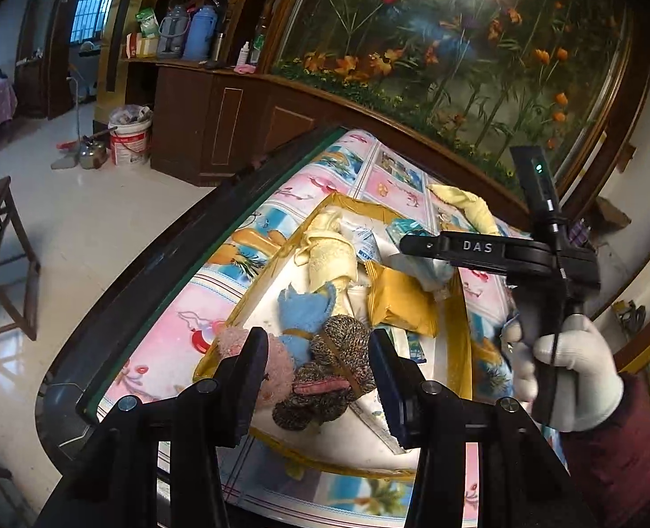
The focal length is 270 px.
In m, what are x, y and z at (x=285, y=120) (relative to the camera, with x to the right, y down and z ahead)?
(-0.199, -0.752, 1.288)

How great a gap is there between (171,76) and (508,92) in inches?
69.98

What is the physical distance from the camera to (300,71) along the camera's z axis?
1.149 meters

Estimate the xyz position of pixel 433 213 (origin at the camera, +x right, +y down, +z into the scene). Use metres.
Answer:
(0.215, -0.101, 0.507)

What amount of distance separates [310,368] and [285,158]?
1.208 feet

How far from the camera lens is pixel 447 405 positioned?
6.6cm

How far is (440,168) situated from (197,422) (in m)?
1.452

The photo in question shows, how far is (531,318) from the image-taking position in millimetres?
154

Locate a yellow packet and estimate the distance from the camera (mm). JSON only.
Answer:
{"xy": [400, 303], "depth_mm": 230}

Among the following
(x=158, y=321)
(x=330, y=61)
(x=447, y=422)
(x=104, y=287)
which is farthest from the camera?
(x=330, y=61)

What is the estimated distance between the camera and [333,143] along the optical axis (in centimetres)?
54.3

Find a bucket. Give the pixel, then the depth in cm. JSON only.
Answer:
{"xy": [129, 140], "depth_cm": 122.9}

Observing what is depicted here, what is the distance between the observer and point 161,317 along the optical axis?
0.182 metres

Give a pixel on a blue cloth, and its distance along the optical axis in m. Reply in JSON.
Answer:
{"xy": [304, 308], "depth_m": 0.201}

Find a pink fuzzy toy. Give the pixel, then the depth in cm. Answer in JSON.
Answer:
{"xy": [278, 371], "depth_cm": 15.5}

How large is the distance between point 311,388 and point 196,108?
4.935ft

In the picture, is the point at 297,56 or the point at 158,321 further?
the point at 297,56

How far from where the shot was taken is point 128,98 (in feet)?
4.012

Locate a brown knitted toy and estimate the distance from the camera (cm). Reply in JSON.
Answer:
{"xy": [333, 371], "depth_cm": 16.1}

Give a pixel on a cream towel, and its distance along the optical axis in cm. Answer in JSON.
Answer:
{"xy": [329, 256], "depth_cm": 23.7}

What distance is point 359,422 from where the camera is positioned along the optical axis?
0.178 meters

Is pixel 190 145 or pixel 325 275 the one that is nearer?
pixel 325 275

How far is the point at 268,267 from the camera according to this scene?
20.8 centimetres
